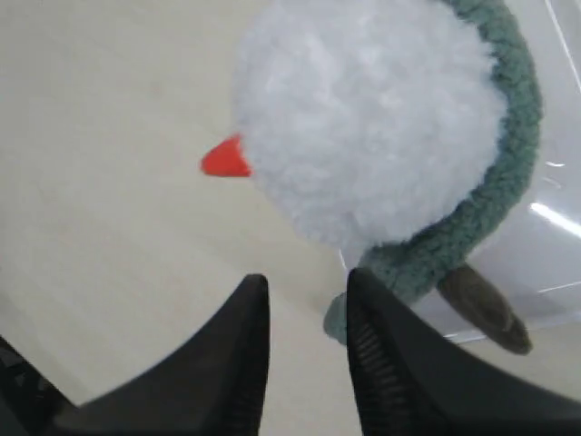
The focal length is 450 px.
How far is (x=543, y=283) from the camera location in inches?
10.88

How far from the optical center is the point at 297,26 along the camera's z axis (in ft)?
0.471

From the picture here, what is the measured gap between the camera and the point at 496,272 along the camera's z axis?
0.287m

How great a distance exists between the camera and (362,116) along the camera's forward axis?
0.134 meters

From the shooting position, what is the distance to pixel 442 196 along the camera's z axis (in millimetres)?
152

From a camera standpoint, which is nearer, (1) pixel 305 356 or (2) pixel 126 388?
(2) pixel 126 388

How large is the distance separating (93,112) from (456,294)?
37.2cm

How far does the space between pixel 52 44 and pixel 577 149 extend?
0.466 meters

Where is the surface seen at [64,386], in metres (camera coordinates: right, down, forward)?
(-0.220, 0.182, 0.441)

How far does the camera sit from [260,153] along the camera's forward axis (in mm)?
147

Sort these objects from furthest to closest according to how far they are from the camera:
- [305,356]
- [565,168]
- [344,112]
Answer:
[305,356], [565,168], [344,112]

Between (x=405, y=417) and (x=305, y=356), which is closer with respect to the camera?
(x=405, y=417)

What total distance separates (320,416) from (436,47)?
28.5cm

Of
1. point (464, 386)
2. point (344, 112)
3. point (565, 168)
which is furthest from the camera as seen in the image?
point (565, 168)

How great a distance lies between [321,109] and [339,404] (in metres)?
0.263

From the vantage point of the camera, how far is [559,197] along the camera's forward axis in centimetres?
27.3

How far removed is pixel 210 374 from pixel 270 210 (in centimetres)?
28.4

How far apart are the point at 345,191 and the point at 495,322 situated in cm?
8.9

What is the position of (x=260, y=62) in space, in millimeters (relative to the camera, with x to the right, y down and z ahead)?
(-10, -46, 149)

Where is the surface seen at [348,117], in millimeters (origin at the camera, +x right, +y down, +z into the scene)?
(18, -25, 134)

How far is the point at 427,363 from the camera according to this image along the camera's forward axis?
0.233ft

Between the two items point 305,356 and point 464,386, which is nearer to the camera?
point 464,386

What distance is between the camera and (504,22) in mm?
154
